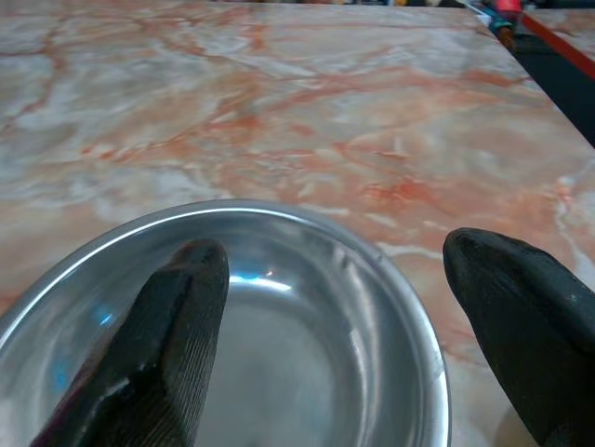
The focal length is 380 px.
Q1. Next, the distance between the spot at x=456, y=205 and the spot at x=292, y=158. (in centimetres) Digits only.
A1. 14

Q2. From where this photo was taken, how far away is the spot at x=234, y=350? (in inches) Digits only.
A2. 7

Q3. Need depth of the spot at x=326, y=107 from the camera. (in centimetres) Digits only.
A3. 40

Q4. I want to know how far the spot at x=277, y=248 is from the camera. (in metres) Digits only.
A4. 0.20

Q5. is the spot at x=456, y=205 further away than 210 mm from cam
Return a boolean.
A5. true

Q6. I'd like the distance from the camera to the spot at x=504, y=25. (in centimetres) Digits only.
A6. 105

